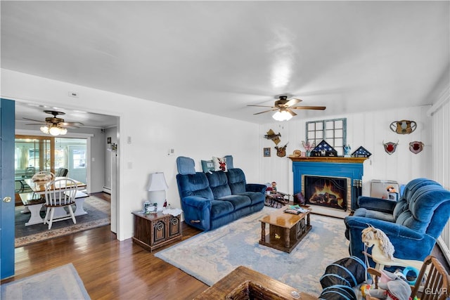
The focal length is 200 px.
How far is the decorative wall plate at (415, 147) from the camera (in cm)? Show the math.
Endpoints: (408, 147), (423, 147)
Actual size: about 31.9 cm
Size in pixels = 423 - 408 = 15 px
Distance from the camera = focal length * actual size / size in pixels = 200 * 31.9 / 15 = 425.3 cm
